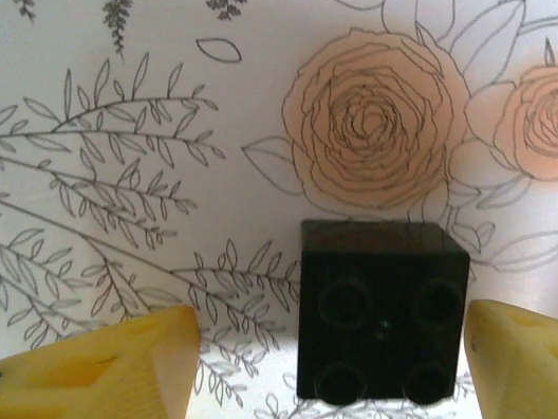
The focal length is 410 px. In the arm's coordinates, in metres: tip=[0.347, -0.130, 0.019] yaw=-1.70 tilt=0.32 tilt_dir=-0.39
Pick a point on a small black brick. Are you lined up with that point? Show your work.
Small black brick: at (383, 313)
Spot straight below the gripper: (331, 323)
Gap right in the image ~ 0.008 m
Gap up in the image ~ 0.011 m
Image right, in the arm's axes = (cos(yaw), sin(yaw)) = (cos(-1.70), sin(-1.70)) = (-0.129, -0.992)
Image up, in the arm's axes = (-sin(yaw), cos(yaw)) = (0.992, -0.129)
Move = gap right * image right + gap up * image up = 0.008 * (-0.129, -0.992) + 0.011 * (0.992, -0.129) = (0.010, -0.009) m
New position = tip + move = (0.347, -0.130) + (0.010, -0.009) = (0.357, -0.139) m
Length of the move = sqrt(0.010**2 + (-0.009)**2) = 0.013 m
Lined up (within 0.02 m)? 0.013 < 0.02, so yes
